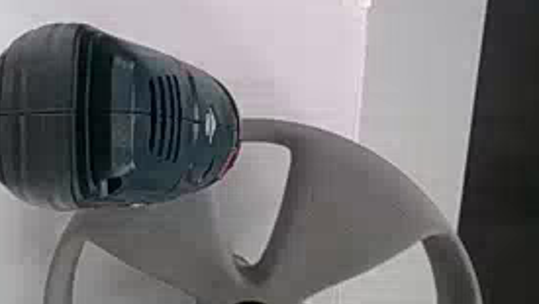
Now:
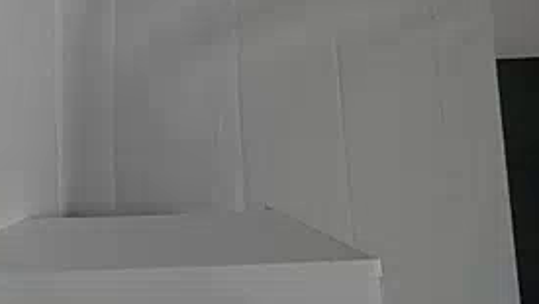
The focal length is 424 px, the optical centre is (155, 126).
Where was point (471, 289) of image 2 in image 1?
[426, 145]
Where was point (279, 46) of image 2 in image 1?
out of view
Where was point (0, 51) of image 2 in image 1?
out of view
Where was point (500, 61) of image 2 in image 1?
out of view
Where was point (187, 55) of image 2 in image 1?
out of view
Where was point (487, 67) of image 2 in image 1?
out of view
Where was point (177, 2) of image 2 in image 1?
out of view
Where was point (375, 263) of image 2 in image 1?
out of view
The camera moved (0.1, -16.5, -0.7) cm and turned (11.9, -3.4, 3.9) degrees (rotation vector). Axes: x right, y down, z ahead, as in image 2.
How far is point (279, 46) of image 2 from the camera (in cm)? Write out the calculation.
In image 1: out of view, so can't triangulate
Depth by eye ≈ 99.0 cm
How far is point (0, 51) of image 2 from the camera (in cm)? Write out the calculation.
In image 1: out of view, so can't triangulate
Depth by eye ≈ 61.4 cm
